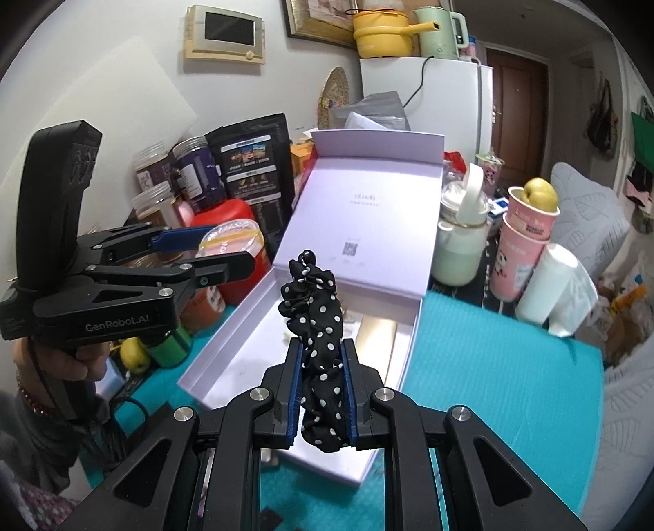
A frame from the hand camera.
[INFO] pixel (213, 213) distance to camera: 0.336 m
[INFO] pixel (422, 226) distance to camera: 0.316 m
[INFO] pixel (408, 346) distance to camera: 0.301 m
[INFO] pixel (203, 312) distance to camera: 0.333 m
[INFO] pixel (395, 377) distance to camera: 0.273 m
[INFO] pixel (198, 85) distance to camera: 0.369 m
[INFO] sensor-to-pixel (339, 70) distance: 0.490 m
[INFO] Distance (pixel (203, 312), pixel (395, 377)): 0.274 m
